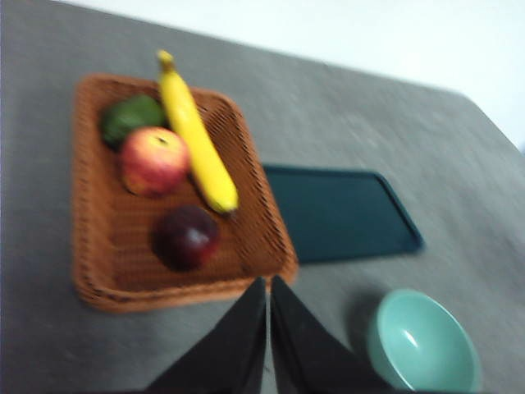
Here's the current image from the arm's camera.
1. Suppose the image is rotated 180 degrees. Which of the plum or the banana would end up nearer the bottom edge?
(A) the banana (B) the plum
A
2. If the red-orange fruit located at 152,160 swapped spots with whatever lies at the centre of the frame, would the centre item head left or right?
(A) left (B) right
A
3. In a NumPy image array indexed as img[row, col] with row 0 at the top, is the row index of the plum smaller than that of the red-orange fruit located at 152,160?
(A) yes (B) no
B
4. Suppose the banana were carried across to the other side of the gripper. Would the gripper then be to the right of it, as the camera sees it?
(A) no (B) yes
A
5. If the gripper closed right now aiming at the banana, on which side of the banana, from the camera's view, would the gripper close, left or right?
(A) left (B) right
B
